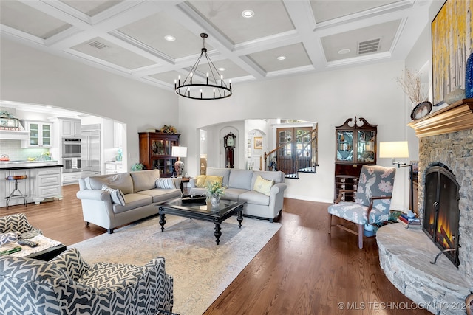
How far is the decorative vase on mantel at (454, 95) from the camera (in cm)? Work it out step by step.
Endpoints: (444, 101), (464, 90)
Real size ≈ 20.9 cm
Size in pixels = √((464 − 444)² + (101 − 90)²) = 23 px
Focal length ≈ 230 px
Distance from the camera = focal length × real size / size in pixels = 230 × 20.9 / 23 = 209.0 cm
